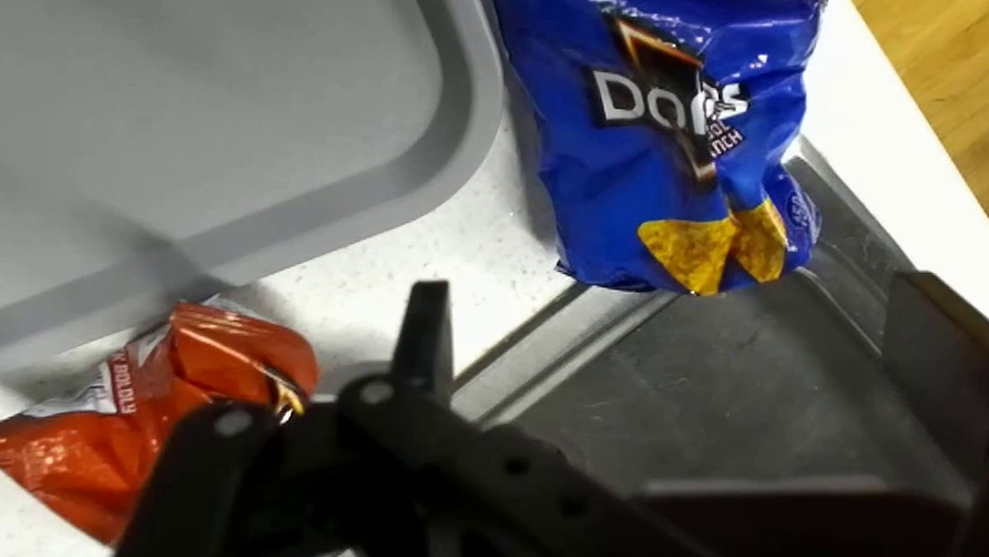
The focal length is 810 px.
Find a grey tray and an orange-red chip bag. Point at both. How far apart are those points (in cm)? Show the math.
Grey tray: pixel (152, 63), depth ~ 27.3 cm
Orange-red chip bag: pixel (73, 446), depth ~ 29.9 cm
Offset in the image plane ~ 14.2 cm
Depth offset = 29.9 - 27.3 = 2.6 cm
Total distance = sqrt(offset in the image plane**2 + depth offset**2) = sqrt(14.2**2 + 2.6**2) = 14.4 cm
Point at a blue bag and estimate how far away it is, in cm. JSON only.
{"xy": [660, 52], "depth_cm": 24.7}
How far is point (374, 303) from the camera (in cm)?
35.1
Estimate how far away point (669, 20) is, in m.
0.245
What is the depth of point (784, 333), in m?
0.409
